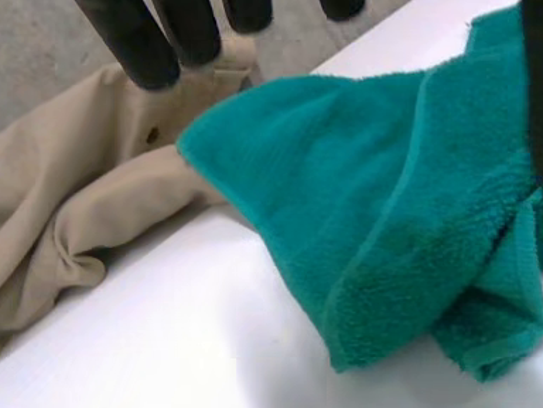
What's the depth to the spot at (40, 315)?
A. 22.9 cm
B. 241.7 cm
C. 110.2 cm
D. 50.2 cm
D.
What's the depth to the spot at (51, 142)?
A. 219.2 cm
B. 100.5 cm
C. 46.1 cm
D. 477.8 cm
C.
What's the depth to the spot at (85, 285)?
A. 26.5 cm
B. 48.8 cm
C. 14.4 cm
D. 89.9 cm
B.
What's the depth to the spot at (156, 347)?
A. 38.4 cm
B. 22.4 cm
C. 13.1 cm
A.
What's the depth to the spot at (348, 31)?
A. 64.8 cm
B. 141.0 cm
A.
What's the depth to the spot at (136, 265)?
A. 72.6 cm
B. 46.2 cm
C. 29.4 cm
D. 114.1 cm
B.
